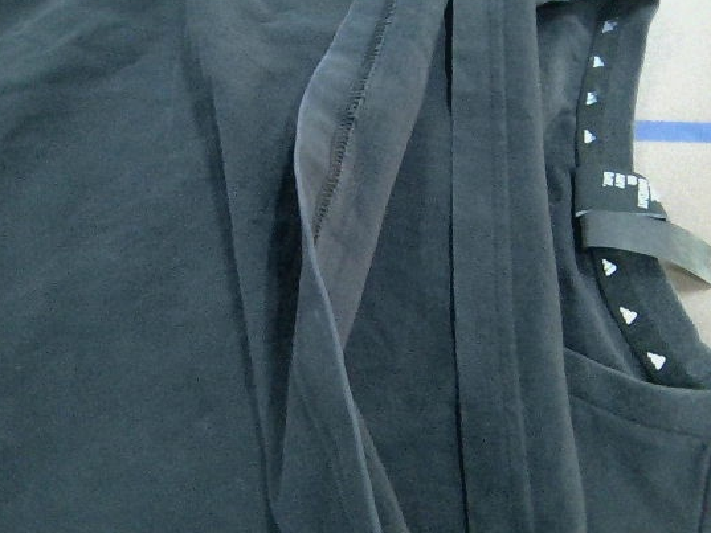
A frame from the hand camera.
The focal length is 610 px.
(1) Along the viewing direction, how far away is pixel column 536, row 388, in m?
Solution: 0.223m.
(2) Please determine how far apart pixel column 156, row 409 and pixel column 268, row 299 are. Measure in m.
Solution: 0.057m.
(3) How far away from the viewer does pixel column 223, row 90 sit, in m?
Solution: 0.264m.
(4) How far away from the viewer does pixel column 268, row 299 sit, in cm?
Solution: 23.2cm.
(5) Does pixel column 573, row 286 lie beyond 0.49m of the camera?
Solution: No.
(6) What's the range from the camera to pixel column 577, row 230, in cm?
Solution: 25.1cm.
